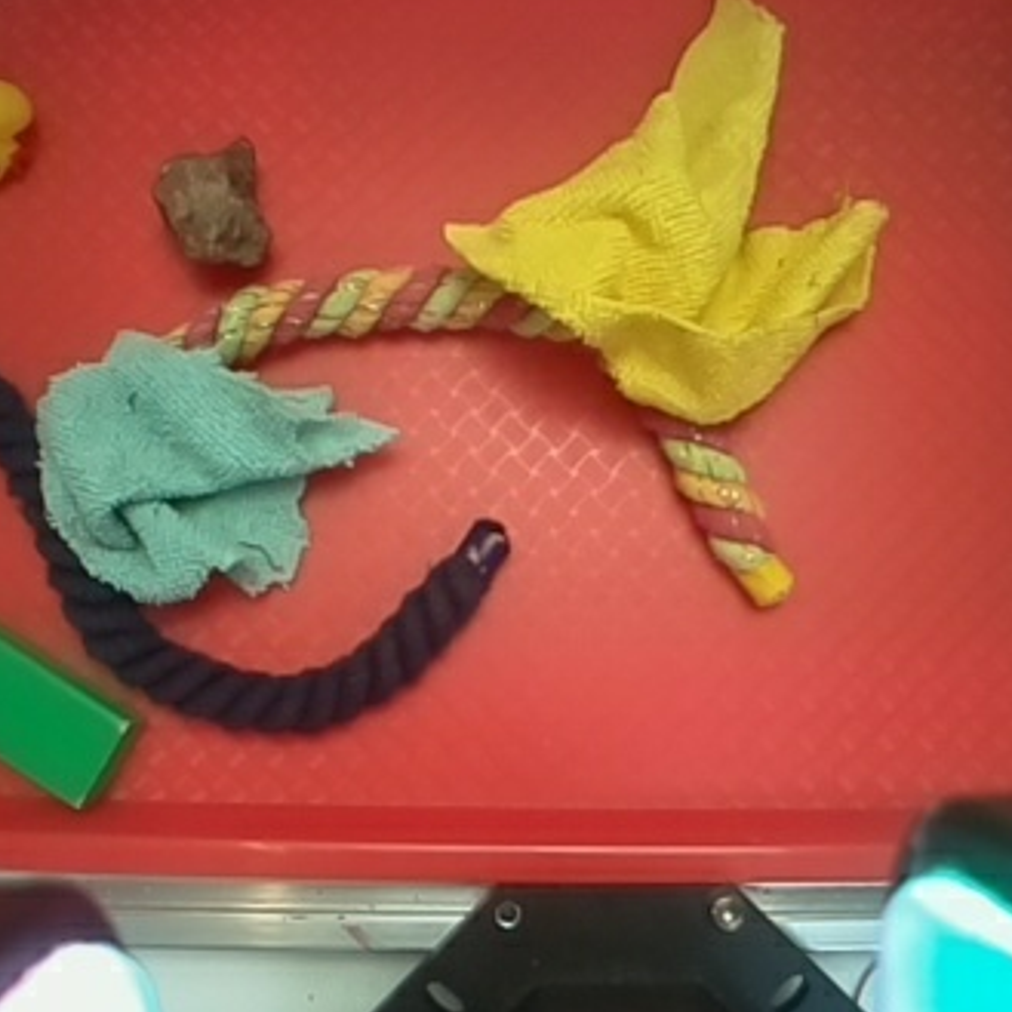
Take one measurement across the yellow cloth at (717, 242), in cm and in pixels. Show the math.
Physical size ≈ 8.1 cm
Opposite edges: (618, 139), (814, 343)
Apparent size = √((814 − 618)² + (343 − 139)²) = 283 px
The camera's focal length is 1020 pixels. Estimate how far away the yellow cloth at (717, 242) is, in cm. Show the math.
Distance = focal length × physical size ÷ apparent size = 1020 × 8.1 ÷ 283 = 29.2 cm
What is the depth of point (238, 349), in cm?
28.5
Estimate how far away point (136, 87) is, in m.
0.300
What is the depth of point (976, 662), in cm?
29.7
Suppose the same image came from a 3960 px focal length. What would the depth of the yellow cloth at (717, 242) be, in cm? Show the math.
Distance = focal length × physical size ÷ apparent size = 3960 × 8.1 ÷ 283 = 113.3 cm
